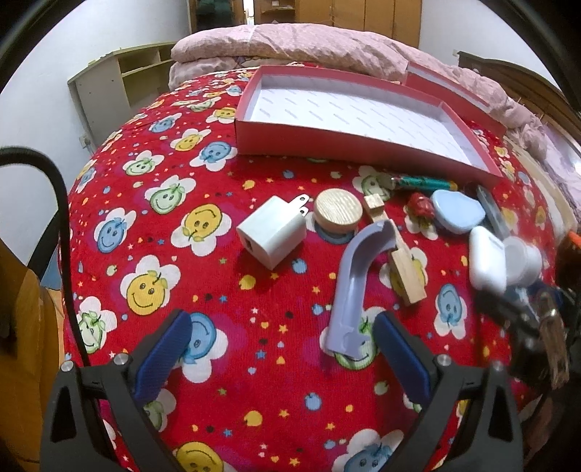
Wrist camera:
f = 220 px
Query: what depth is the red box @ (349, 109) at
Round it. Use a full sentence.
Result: The z-distance from the camera to the red box @ (349, 109) is 21 cm.
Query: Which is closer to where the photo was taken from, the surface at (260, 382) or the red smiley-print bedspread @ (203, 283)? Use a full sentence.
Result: From the camera's viewpoint, the closer of the surface at (260, 382) and the red smiley-print bedspread @ (203, 283) is the surface at (260, 382).
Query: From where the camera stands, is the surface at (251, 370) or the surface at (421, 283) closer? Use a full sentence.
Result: In the depth comparison of the surface at (251, 370) and the surface at (421, 283), the closer one is the surface at (251, 370).
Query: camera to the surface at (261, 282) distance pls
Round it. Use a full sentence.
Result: The range from the camera to the surface at (261, 282) is 12 cm.
